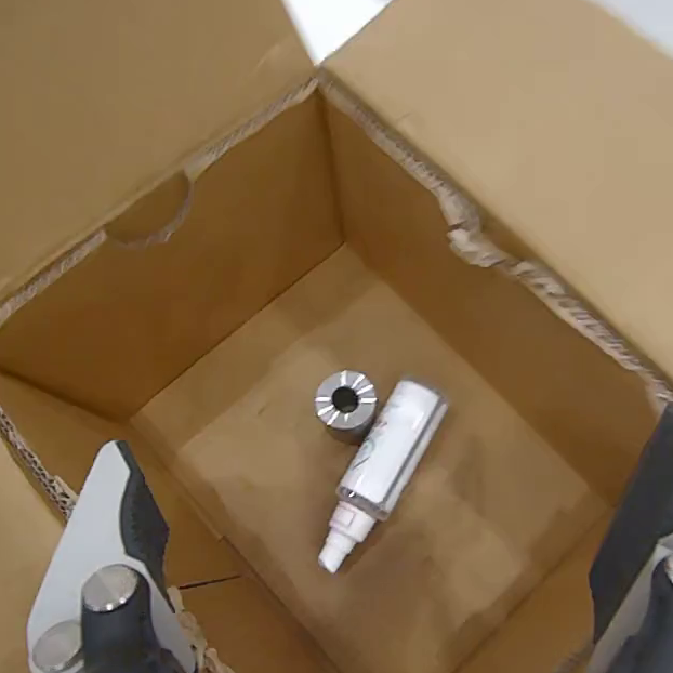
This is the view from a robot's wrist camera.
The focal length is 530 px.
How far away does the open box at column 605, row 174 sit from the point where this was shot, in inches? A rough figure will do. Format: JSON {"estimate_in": 10}
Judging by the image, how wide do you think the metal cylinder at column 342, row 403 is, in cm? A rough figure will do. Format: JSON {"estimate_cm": 4}
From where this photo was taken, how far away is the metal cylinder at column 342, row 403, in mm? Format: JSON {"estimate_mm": 344}
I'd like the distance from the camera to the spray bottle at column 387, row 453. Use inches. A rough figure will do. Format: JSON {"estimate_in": 13}
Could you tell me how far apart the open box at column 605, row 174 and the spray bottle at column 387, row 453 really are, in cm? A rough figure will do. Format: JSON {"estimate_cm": 20}
